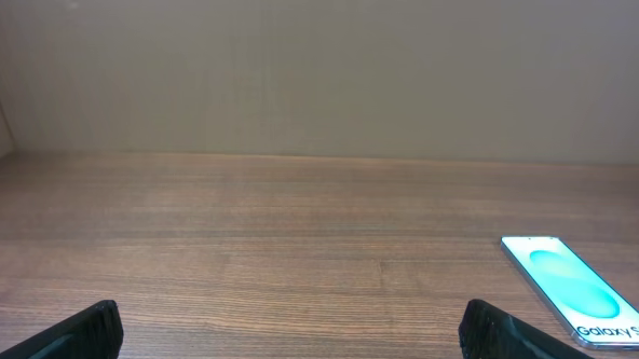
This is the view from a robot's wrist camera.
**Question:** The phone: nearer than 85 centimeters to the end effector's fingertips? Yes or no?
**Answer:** yes

